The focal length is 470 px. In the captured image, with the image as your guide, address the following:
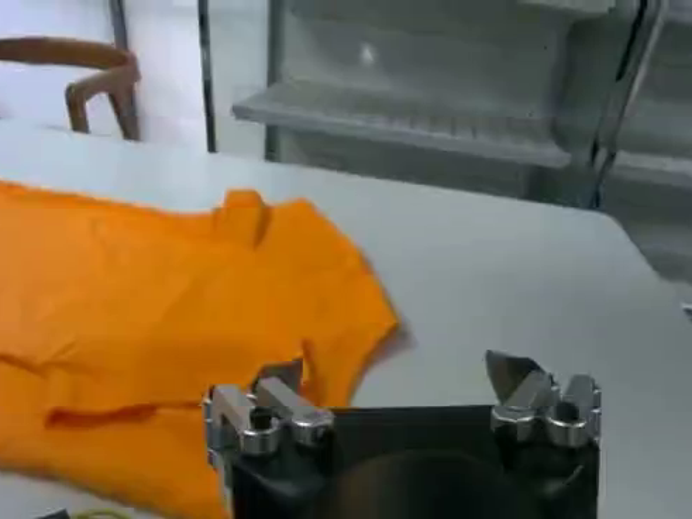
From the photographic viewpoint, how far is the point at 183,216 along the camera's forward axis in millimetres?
537

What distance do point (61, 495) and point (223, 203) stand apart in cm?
38.1

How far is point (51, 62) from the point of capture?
1773mm

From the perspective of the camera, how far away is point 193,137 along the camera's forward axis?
2.00m

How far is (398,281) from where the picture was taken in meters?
0.46

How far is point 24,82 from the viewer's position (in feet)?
6.71

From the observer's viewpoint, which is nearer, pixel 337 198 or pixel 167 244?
pixel 167 244

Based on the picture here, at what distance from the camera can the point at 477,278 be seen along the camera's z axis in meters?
0.48

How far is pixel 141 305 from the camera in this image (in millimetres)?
396

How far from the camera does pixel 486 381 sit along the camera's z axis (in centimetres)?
34.6

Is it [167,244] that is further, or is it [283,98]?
[283,98]

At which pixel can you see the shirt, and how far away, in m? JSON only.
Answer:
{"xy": [143, 282], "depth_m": 0.425}

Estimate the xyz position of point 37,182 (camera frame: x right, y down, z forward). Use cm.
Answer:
(-37.3, -9.3, 59.9)

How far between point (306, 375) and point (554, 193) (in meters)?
1.20

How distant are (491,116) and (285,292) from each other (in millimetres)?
1207

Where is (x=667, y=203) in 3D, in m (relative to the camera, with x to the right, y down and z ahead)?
(1.021, -0.177, 1.393)

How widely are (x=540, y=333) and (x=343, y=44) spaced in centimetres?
132.6

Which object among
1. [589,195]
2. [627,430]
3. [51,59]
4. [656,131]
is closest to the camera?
[627,430]
